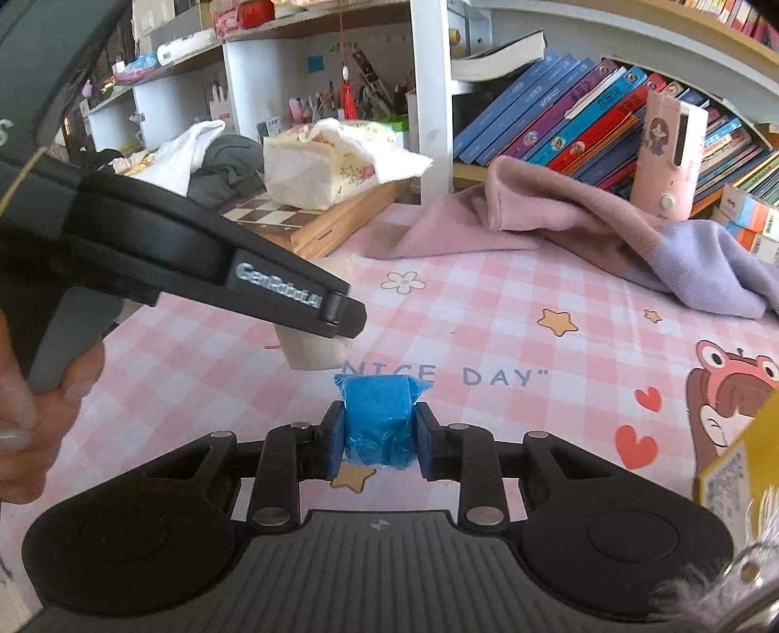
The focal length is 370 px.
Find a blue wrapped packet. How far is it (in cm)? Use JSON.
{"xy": [379, 421], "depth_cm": 12.6}
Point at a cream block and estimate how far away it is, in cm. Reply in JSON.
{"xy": [314, 353], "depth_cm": 17.0}
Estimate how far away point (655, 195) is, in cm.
31.7
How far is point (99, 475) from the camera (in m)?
0.183
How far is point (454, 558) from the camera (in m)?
0.045
